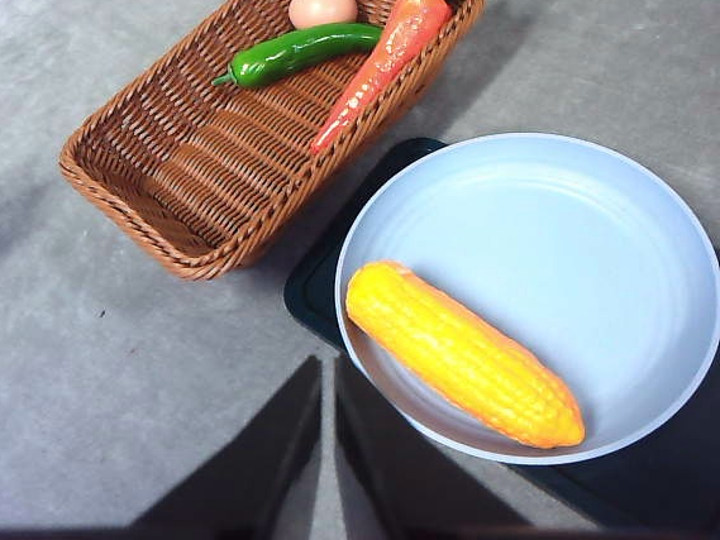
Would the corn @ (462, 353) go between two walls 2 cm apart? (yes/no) No.
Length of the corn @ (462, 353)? 13.5 cm.
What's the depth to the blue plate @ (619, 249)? 32.7 cm.
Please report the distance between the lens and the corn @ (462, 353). 27.9 cm.
